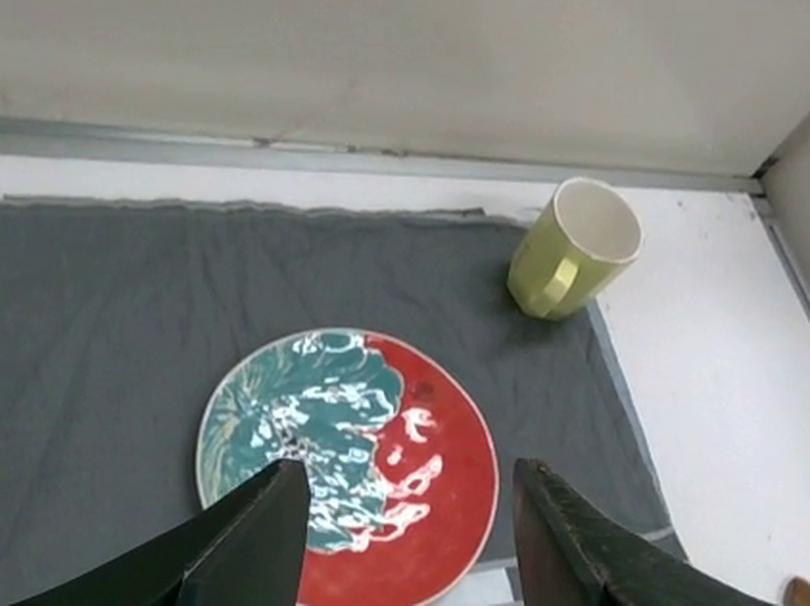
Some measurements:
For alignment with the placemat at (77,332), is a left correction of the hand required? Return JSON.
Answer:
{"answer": true}
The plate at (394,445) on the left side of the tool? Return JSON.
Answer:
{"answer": true}
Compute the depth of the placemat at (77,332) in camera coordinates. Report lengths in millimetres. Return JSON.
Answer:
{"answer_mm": 514}
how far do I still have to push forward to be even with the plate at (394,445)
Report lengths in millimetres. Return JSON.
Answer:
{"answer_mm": 238}
